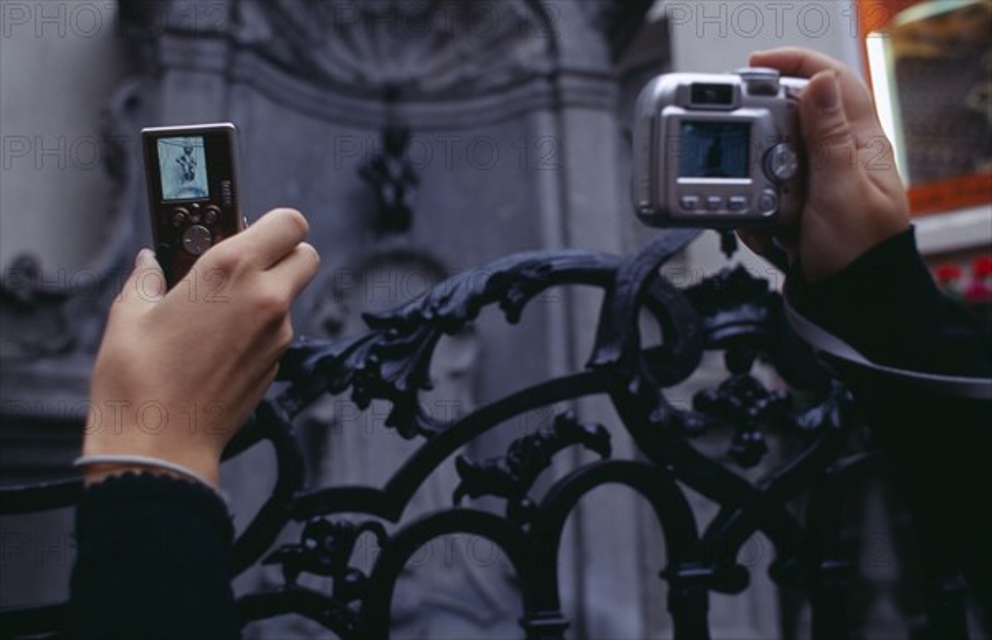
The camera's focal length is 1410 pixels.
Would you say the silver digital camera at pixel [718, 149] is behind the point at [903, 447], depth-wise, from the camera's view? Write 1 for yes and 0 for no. 1
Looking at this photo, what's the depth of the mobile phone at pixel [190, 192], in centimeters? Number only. 78.9
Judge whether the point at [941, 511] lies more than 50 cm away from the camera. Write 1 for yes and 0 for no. 1
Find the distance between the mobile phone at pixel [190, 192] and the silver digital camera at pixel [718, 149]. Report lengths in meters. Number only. 0.305
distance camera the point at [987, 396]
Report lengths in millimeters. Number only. 702
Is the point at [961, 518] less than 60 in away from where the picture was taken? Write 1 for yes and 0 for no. 1
